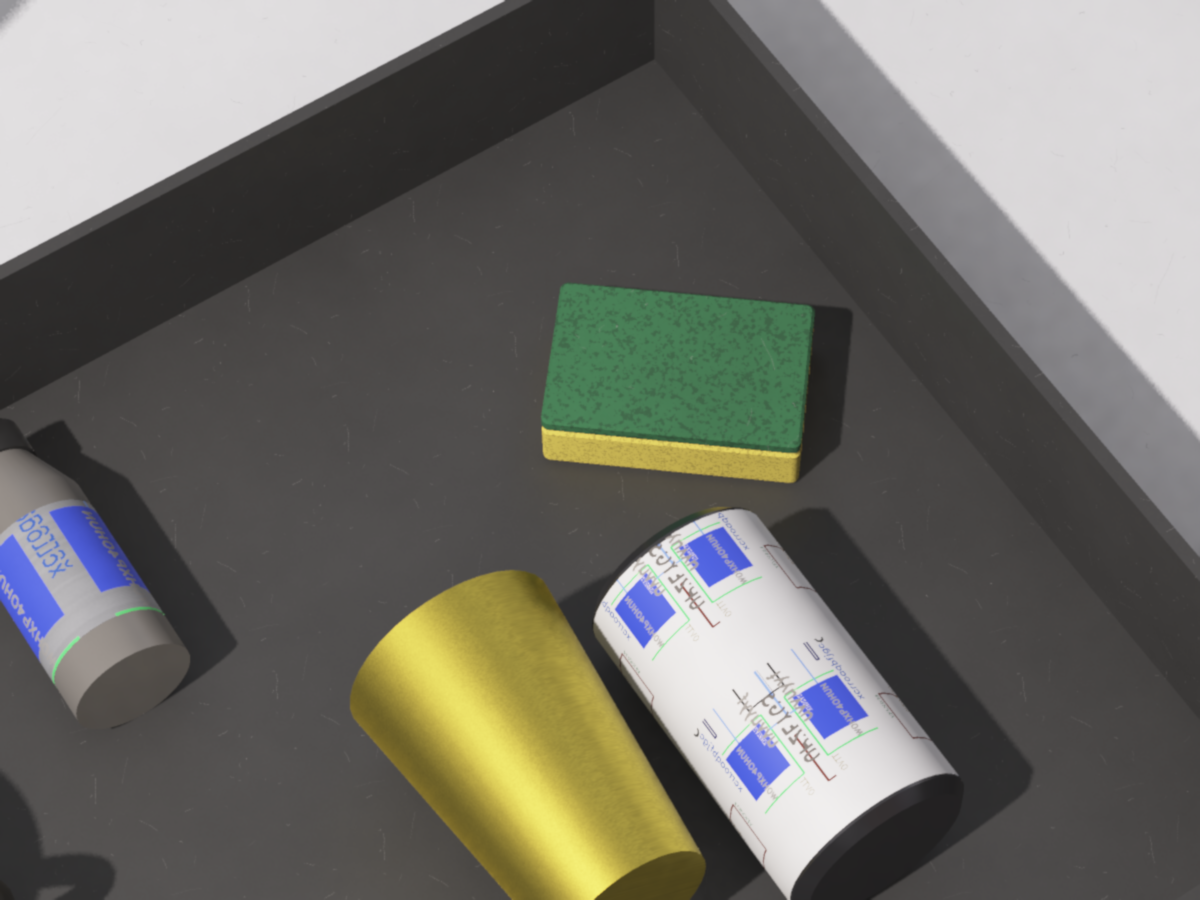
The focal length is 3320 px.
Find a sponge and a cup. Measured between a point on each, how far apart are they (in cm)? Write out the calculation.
Sponge: at (678, 382), depth ≈ 113.4 cm
Cup: at (523, 747), depth ≈ 101.6 cm
Offset in the image plane ≈ 12.5 cm
Depth offset = 113.4 - 101.6 = 11.8 cm
Total distance = √(offset in the image plane² + depth offset²) = √(12.5² + 11.8²) = 17.2 cm
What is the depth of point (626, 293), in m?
1.152
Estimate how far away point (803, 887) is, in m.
1.024
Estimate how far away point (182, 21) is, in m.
1.252
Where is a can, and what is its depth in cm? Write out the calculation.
Position in the image: (776, 707)
Edges: (644, 542), (901, 874)
Size in pixels = √((901 - 644)² + (874 - 542)²) = 420 px
Actual size ≈ 13.3 cm
Distance from the camera = focal length · actual size / size in pixels = 3320 · 13.3 / 420 = 105.1 cm
